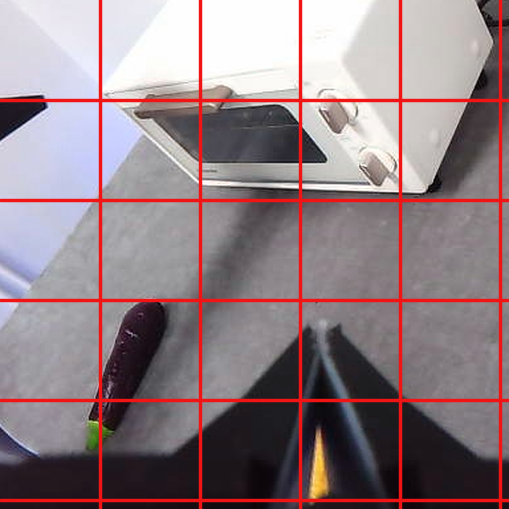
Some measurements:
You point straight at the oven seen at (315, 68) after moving 0.7 centimetres left and 1.8 centimetres up.
